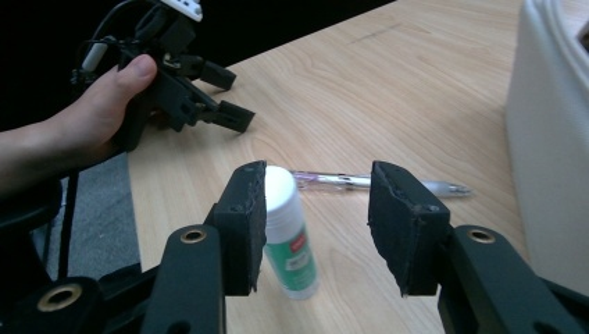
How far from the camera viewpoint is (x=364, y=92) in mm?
328

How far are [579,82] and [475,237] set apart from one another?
0.371ft

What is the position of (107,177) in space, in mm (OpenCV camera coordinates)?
(-865, 50, 1395)

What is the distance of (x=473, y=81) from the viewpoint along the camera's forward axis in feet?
1.014

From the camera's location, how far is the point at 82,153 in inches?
11.39

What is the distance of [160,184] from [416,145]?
237 millimetres

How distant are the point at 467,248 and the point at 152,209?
260mm

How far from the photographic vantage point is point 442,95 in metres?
0.301

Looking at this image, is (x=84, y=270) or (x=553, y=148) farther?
(x=84, y=270)

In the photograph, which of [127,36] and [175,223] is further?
[127,36]

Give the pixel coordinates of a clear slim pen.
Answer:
(346, 181)

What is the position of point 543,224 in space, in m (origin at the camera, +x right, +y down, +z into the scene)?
(0.134, 0.031, 0.161)

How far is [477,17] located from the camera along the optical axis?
1.326 feet

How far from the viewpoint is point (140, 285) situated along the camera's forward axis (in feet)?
0.204

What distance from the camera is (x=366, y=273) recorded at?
19.1 centimetres

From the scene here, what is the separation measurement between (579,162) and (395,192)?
3.90 inches

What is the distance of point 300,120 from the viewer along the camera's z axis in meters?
0.314

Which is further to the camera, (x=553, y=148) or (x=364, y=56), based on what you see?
(x=364, y=56)
